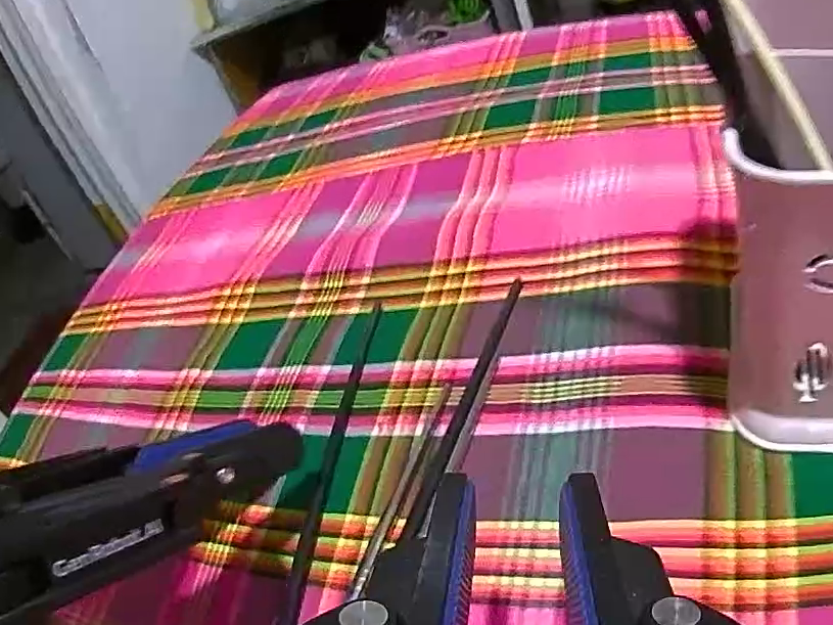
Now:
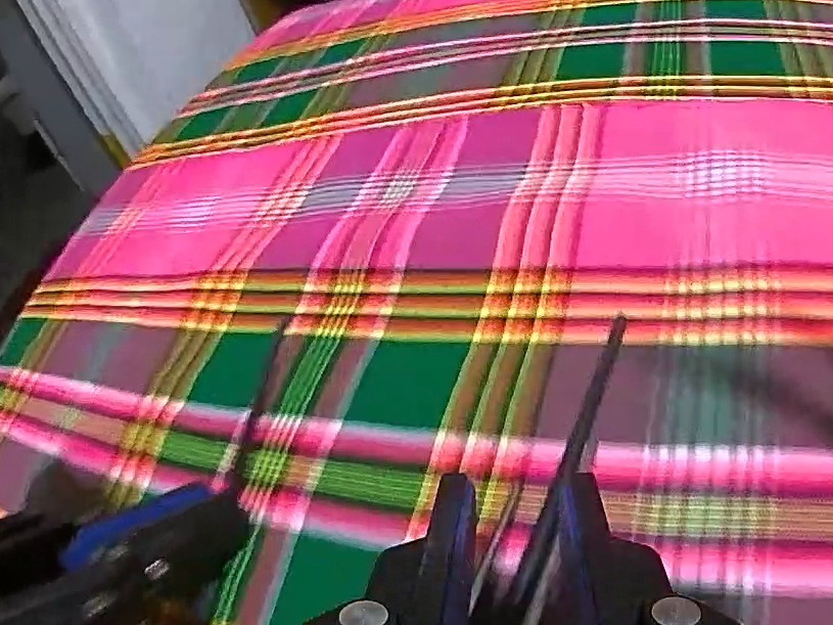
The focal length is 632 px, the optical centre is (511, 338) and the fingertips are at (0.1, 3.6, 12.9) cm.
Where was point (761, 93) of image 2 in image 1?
[634, 125]
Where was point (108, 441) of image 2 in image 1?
[152, 405]
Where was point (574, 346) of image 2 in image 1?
[487, 302]
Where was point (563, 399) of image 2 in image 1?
[477, 334]
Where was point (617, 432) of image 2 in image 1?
[514, 349]
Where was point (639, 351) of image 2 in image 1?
[530, 300]
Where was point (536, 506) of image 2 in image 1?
[459, 398]
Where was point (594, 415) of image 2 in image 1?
[498, 342]
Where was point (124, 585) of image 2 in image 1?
[195, 474]
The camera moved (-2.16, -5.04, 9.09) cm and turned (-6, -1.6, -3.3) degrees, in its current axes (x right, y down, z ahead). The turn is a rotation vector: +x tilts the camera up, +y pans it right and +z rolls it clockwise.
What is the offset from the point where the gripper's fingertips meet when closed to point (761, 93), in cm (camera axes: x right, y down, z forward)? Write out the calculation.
Same point in image 1: (634, 125)
Lens distortion: too large to triangulate
Depth: about 26.1 cm
Right of the camera: about 11.6 cm
Down from the camera: about -11.4 cm
From the fingertips = (right, down, depth) - fingertips = (11.6, -11.4, 26.1) - (0.1, 3.6, 12.9) = (11.5, -15.0, 13.2) cm
Would closing now pinch that exact spot? no
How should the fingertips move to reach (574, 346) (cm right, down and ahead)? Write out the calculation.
Same point in image 1: (487, 302)
Lens distortion: small
With the camera's turn undone = (487, 302) rotated by (6, 1.6, 3.3) degrees = (509, 234)
Parallax in y = 234 - 346 = -112 px
Pixels from centre = 234 - 338 = -104 px
Depth = (focal length * move down - pixels from centre * move ahead) / parallax = (632 * (-5.04) - (-104) * 9.09) / (-112) = (-3185.28 - (-945.36)) / (-112) = -2239.92 / (-112) = 20.0 cm
Right of the camera = (x - centre x) * depth / focal length = (574 - 511) * 20.0 / 632 = 2.0 cm
Down from the camera = (y - centre y) * depth / focal length = (346 - 338) * 20.0 / 632 = 0.3 cm
From the fingertips = (right, down, depth) - fingertips = (2.0, 0.3, 20.0) - (0.1, 3.6, 12.9) = (1.9, -3.3, 7.1) cm
Would closing now pinch that exact spot? no
